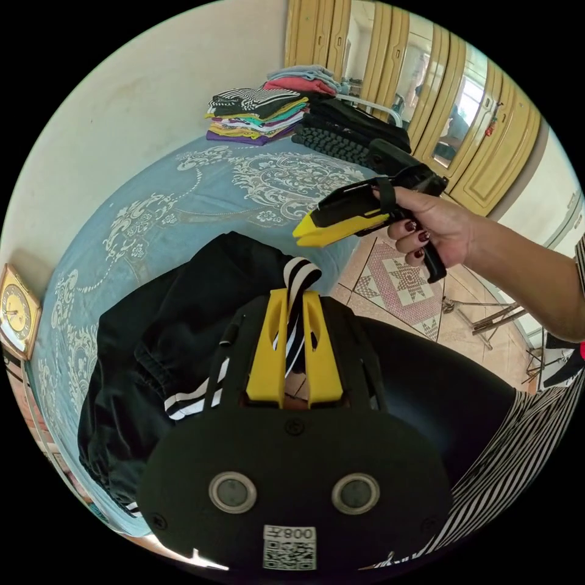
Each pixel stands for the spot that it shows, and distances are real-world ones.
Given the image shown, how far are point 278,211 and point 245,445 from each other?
34.7 centimetres

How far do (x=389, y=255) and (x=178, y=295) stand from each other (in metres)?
1.044

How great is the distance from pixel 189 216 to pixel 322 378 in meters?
0.395

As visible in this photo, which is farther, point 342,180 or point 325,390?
point 342,180

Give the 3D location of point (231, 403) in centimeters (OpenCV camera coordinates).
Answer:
(-2.5, 4.1, 5.7)

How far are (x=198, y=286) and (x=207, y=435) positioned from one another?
20.4 cm

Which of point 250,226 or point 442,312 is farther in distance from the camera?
point 442,312

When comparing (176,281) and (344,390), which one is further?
(176,281)

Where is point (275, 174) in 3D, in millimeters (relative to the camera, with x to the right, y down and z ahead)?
(-53, -317, 371)

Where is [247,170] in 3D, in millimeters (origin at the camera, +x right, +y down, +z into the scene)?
(-130, -344, 378)

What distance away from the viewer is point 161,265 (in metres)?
0.252

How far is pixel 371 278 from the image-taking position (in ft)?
2.770

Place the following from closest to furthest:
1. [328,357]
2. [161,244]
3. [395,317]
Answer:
[328,357]
[161,244]
[395,317]

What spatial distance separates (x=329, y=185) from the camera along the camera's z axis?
0.361 metres

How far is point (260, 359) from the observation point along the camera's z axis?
0.075 meters

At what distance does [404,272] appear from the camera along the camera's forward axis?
0.880 m

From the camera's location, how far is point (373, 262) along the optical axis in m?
0.884

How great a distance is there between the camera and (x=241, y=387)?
63 millimetres

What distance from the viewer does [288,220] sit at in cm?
30.0

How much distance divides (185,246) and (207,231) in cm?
5.0

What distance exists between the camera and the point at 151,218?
302 millimetres

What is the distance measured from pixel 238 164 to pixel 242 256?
381 mm

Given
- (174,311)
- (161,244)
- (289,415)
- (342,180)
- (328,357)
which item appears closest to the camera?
(289,415)
